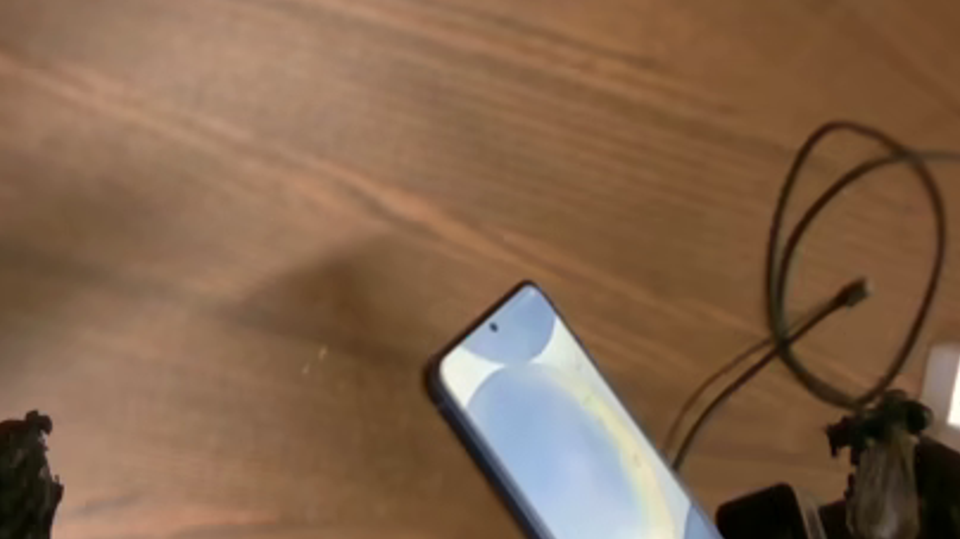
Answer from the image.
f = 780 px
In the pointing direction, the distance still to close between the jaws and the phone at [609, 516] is 108mm.
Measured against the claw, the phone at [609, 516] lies right.
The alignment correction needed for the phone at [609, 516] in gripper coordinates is 59mm to the right and 132mm down.
